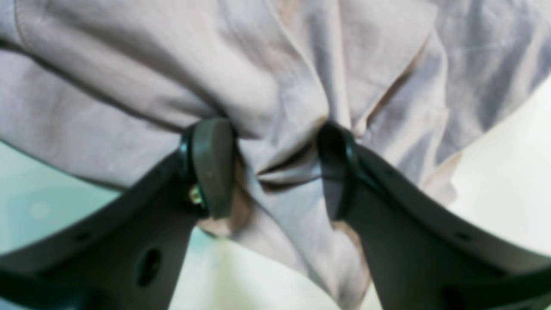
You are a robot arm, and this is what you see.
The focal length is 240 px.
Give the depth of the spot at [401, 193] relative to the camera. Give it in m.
I'd say 0.068 m.

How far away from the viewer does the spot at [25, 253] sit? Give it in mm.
The camera is 48 mm from the spot at [25, 253].

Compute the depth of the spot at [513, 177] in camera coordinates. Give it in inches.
5.0 in.

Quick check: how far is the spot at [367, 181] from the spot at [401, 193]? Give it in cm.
They're about 1.2 cm apart.

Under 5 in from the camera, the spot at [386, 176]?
yes

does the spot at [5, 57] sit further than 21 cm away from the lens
no

